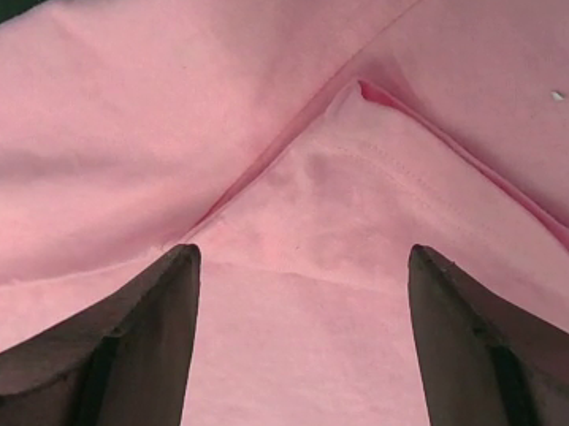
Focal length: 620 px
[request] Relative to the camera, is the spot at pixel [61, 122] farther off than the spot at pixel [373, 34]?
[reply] yes
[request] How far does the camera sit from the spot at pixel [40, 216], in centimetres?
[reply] Its depth is about 28.1 centimetres.
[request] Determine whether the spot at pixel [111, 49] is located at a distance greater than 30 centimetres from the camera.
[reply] no
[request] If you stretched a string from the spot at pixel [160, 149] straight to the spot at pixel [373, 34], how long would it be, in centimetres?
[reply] They're about 9.3 centimetres apart.
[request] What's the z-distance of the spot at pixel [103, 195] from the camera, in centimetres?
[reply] I'd estimate 26.0 centimetres.
